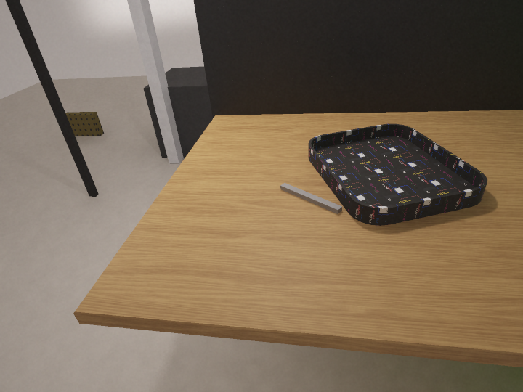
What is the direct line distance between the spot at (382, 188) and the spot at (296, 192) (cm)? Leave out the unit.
19.0
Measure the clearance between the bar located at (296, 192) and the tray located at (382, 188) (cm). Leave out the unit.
0.9
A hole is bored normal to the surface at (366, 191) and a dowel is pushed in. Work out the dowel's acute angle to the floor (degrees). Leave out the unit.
90
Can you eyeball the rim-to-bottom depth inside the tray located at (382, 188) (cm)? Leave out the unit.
3.4
